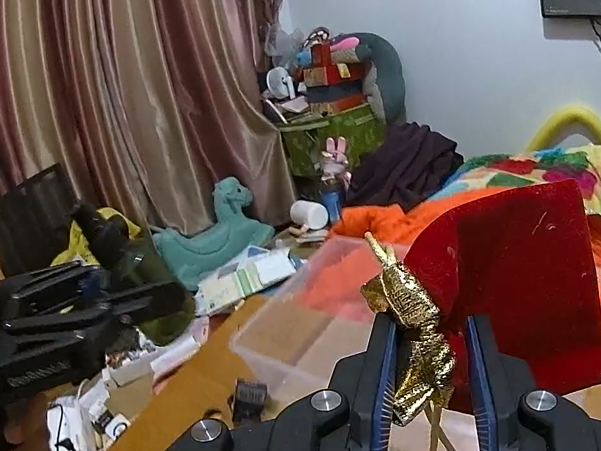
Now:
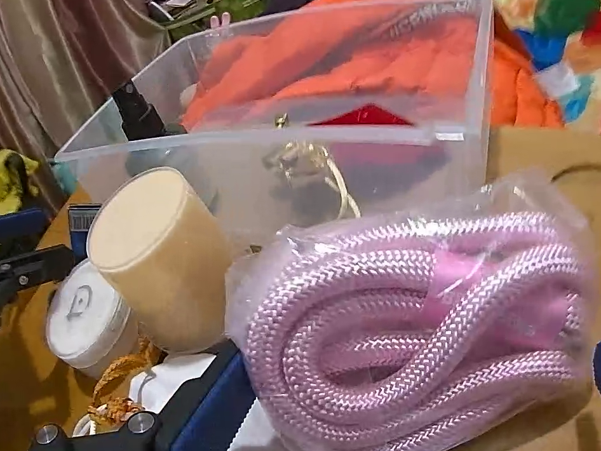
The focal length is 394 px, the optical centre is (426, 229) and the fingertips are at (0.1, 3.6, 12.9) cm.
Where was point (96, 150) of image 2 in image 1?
[261, 356]
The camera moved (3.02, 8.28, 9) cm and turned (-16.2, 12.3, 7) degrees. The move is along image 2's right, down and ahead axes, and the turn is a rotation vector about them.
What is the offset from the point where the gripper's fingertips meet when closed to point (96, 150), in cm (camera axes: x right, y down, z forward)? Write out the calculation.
In image 1: (261, 356)
Lens distortion: too large to triangulate
Depth by eye ~ 15.2 cm
Right of the camera ~ -17.7 cm
Down from the camera ~ -4.2 cm
Offset = (right, down, depth) - fingertips = (-17.7, -4.2, 15.2) - (0.1, 3.6, 12.9) = (-17.8, -7.8, 2.3) cm
Would the fingertips close on that exact spot? no
